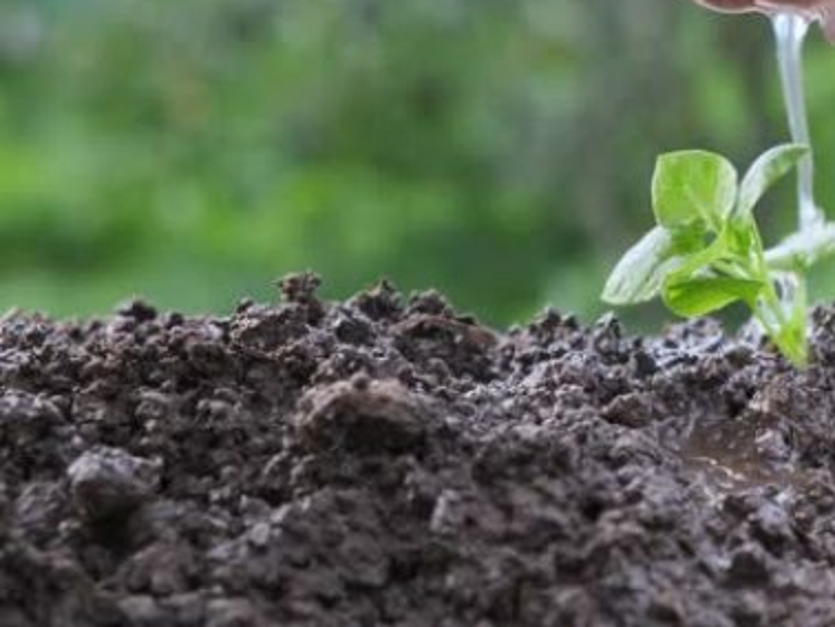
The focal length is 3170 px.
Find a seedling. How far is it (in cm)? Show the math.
Pixel: (725, 248)
Edge pixels: (652, 208), (807, 288)
Span in the image = √((807 − 652)² + (288 − 208)²) = 174 px
Real span ≈ 2.5 cm
Distance = focal length × real span ÷ span in the image = 3170 × 2.5 ÷ 174 = 45.5 cm
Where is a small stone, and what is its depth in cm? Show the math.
Pixel: (361, 416)
Edge pixels: (297, 416), (423, 416)
Span in the image = 423 − 297 = 126 px
Real span ≈ 1.6 cm
Distance = focal length × real span ÷ span in the image = 3170 × 1.6 ÷ 126 = 40.3 cm
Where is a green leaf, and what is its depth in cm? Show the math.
Pixel: (710, 294)
Edge pixels: (663, 299), (763, 288)
Span in the image = √((763 − 663)² + (299 − 288)²) = 101 px
Real span ≈ 1.4 cm
Distance = focal length × real span ÷ span in the image = 3170 × 1.4 ÷ 101 = 43.9 cm
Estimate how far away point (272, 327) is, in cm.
44.5
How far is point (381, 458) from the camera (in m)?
0.404
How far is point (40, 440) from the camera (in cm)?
41.4
